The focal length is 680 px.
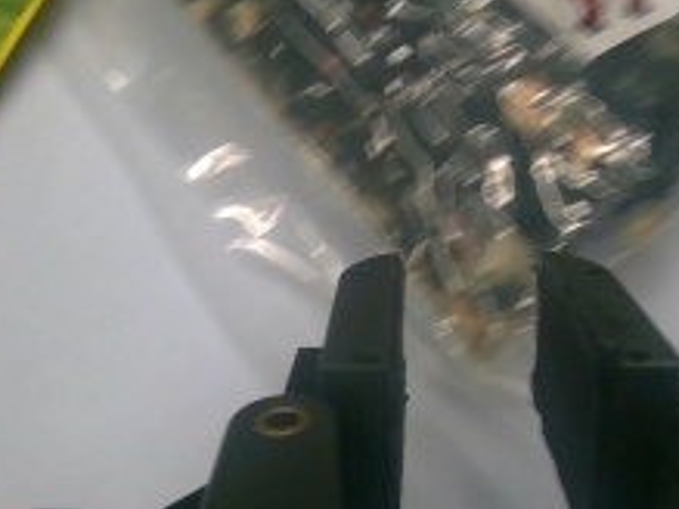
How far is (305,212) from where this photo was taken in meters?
0.164

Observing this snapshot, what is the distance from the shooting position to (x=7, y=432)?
0.477 ft

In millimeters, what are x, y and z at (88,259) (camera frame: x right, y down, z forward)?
(-57, 1, 164)

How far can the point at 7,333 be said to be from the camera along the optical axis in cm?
15.6

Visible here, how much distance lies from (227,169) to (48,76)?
6.1 cm

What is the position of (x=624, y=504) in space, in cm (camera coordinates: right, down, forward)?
(3.2, 2.8, 7.2)

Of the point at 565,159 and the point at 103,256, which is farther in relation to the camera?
the point at 103,256

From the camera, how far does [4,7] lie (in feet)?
0.629

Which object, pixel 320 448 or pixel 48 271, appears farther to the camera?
pixel 48 271

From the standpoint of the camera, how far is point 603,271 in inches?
3.51

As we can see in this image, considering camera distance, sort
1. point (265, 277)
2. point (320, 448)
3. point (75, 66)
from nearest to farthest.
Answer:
point (320, 448), point (265, 277), point (75, 66)

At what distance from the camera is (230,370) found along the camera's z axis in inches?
5.78

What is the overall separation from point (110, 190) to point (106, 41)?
0.051 meters

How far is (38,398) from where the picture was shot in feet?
0.486

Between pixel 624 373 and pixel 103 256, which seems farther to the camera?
pixel 103 256

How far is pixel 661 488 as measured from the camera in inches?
2.71

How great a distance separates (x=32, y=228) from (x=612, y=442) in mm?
145

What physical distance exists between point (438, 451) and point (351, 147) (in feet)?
0.216

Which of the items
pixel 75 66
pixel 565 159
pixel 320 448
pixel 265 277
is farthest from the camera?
pixel 75 66

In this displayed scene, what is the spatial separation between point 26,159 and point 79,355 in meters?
0.058

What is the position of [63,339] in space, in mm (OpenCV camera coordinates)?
(-59, 19, 154)

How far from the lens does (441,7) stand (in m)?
0.151

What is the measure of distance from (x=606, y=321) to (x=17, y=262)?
138 mm
